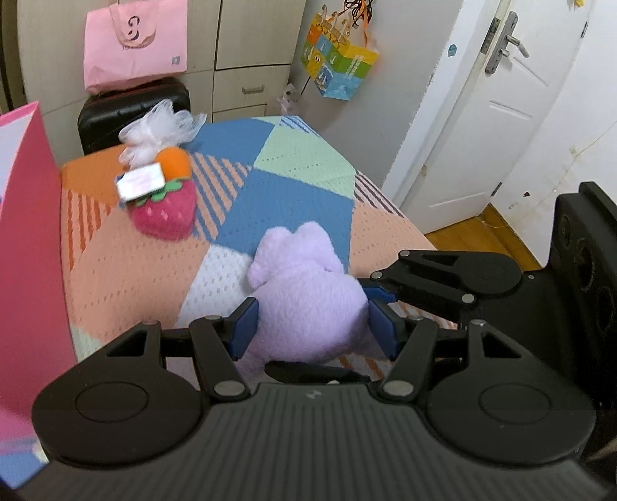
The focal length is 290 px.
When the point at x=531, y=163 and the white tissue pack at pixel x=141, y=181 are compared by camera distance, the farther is the point at x=531, y=163.
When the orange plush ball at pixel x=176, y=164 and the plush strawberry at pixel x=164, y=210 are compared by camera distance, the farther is the orange plush ball.
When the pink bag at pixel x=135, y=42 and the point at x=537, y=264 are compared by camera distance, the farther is the point at x=537, y=264.
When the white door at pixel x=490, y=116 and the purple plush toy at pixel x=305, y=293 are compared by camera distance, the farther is the white door.
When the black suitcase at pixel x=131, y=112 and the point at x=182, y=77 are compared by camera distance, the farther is the point at x=182, y=77.
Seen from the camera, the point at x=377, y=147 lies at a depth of 86.2 cm.
